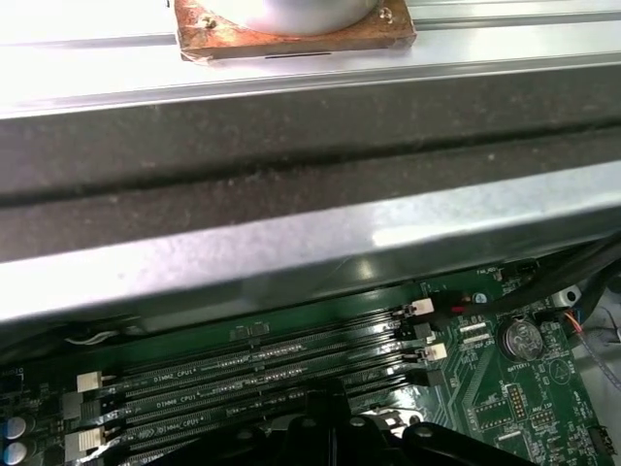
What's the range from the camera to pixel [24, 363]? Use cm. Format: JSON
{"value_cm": 16.0}
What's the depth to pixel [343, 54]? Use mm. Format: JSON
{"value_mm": 257}
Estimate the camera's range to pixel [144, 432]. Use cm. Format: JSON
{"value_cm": 15.7}
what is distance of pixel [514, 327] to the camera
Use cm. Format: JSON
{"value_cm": 19.3}
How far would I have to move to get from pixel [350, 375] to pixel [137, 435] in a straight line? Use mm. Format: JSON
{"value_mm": 94}
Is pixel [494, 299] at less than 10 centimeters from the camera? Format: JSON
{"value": false}
